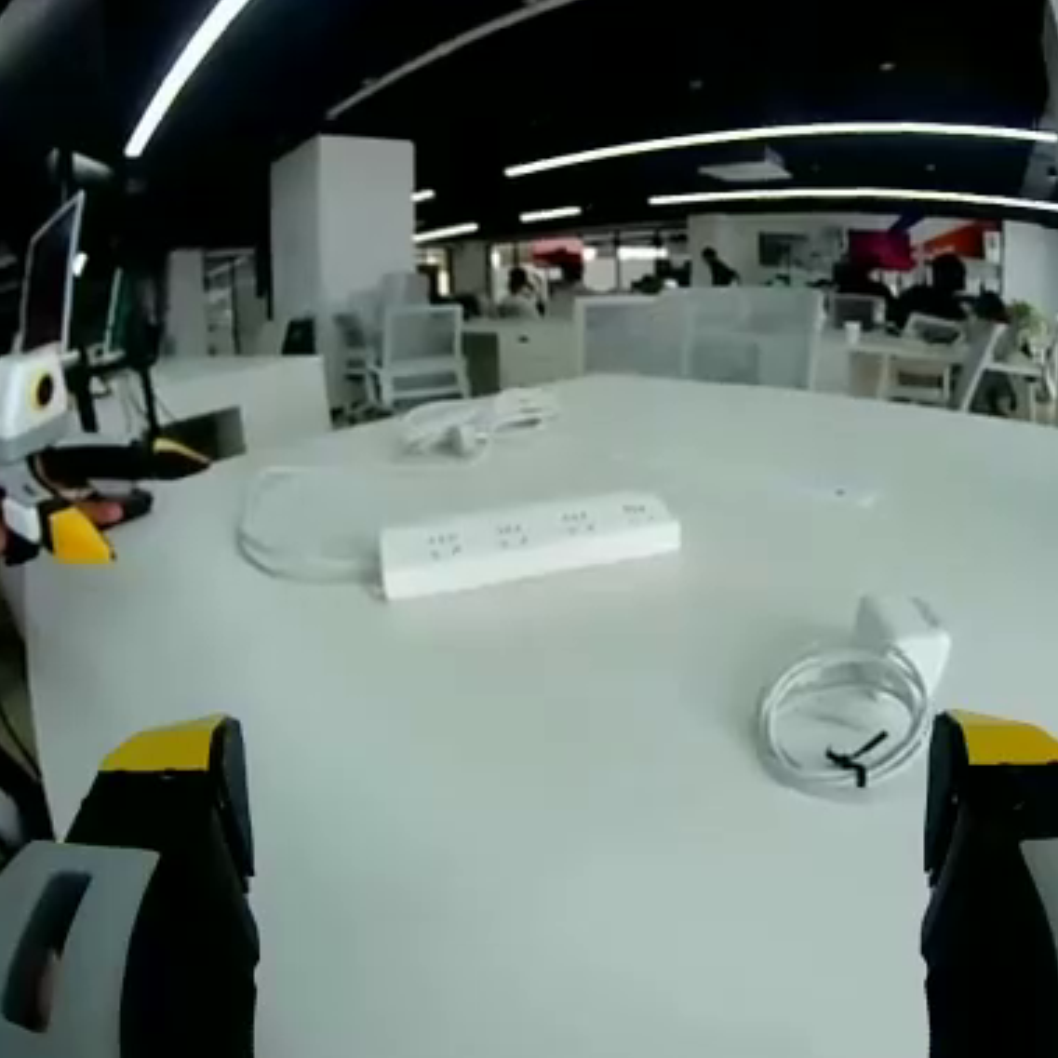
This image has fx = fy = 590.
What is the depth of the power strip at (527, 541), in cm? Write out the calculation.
Actual size ≈ 20.2 cm
Edge pixels: (378, 567), (676, 517)
Size in pixels = √((676 - 378)² + (567 - 517)²) = 302 px
Depth = focal length × actual size / size in pixels = 590 × 20.2 / 302 = 39.5 cm
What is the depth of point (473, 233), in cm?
513.0
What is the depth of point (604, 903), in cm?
15.5
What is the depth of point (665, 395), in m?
1.027
